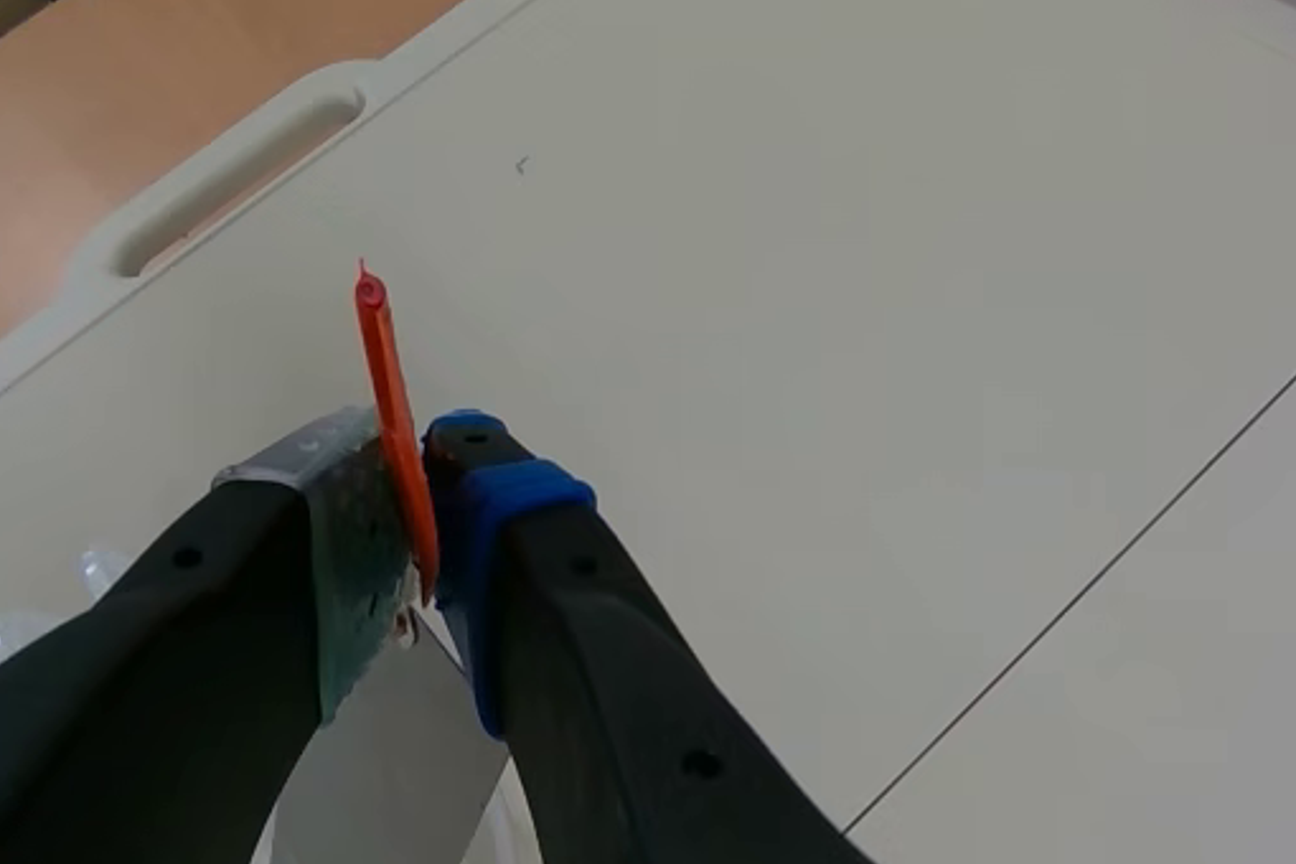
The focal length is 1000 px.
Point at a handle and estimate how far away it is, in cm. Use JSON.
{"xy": [324, 105], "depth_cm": 35.6}
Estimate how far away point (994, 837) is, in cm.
22.5
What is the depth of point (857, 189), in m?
0.304
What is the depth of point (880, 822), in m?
0.230
